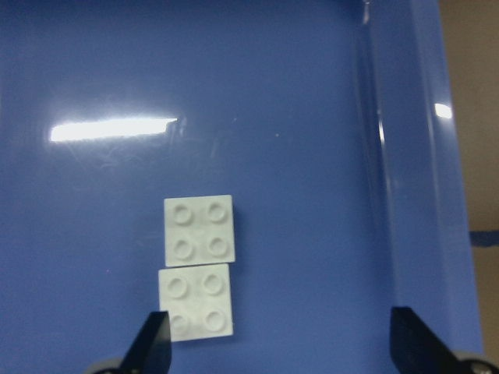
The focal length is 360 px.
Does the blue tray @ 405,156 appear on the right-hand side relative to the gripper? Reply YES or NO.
YES
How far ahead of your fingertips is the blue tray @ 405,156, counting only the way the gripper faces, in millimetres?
39 millimetres
